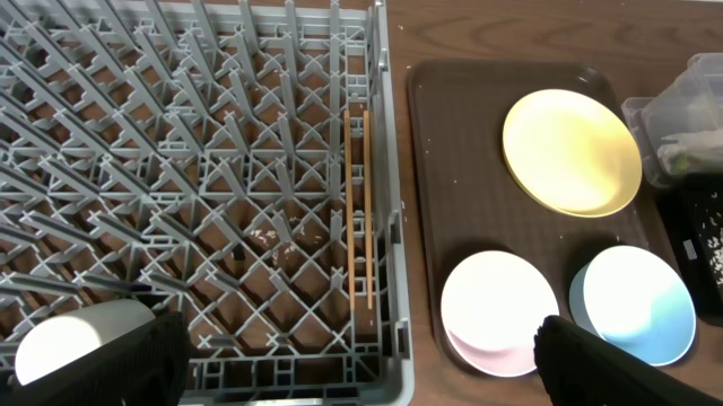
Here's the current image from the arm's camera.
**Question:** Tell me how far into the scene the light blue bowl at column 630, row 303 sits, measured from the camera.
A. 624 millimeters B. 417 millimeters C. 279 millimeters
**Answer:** B. 417 millimeters

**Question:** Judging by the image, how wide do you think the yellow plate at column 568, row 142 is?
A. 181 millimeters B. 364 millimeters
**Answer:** A. 181 millimeters

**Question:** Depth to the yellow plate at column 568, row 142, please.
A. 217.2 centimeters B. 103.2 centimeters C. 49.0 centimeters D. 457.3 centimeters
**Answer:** C. 49.0 centimeters

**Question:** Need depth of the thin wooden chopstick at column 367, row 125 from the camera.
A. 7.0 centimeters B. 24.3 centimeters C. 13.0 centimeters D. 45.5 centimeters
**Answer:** D. 45.5 centimeters

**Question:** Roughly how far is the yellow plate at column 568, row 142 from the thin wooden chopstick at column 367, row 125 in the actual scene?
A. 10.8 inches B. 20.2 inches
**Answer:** A. 10.8 inches

